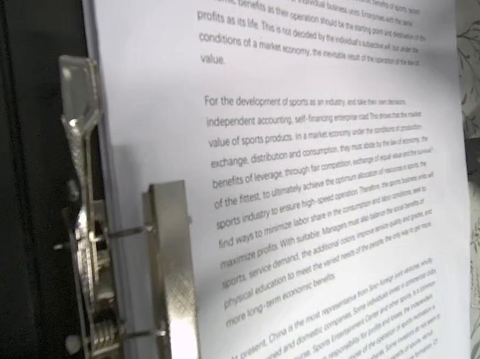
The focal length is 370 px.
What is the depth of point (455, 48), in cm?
23.0
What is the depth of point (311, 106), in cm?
15.1
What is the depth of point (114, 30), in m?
0.102
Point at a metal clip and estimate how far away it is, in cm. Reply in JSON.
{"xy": [171, 308], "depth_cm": 9.7}
